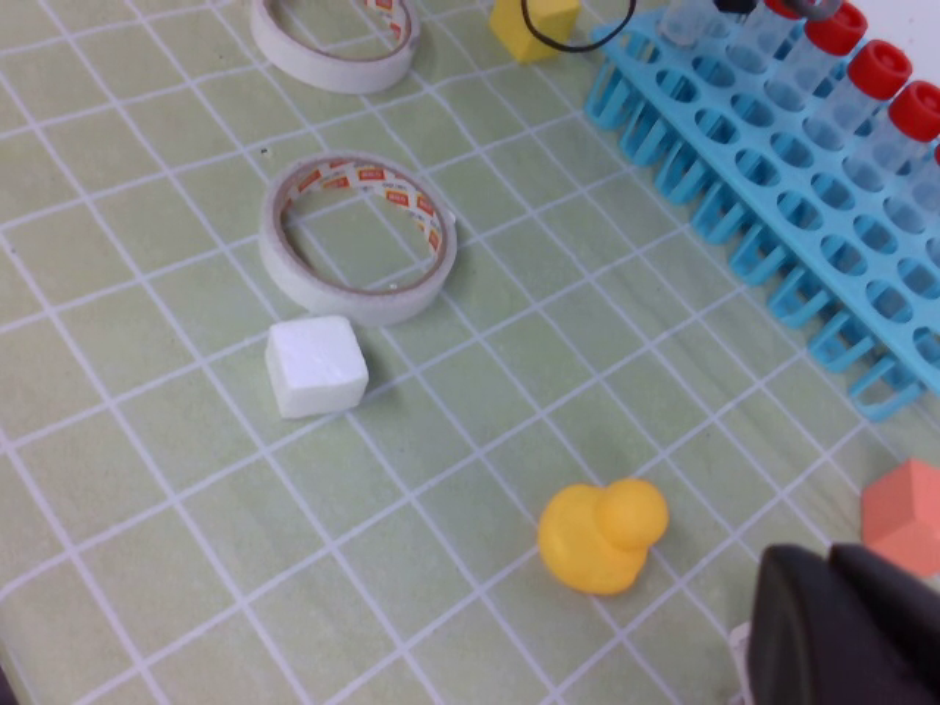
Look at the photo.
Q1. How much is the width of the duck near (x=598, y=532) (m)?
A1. Approx. 0.046 m.

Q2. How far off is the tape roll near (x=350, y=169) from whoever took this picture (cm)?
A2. Approx. 45.0 cm.

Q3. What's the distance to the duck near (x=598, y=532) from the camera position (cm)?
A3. Approx. 36.5 cm.

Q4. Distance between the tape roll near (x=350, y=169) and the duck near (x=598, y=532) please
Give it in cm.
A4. Approx. 21.9 cm.

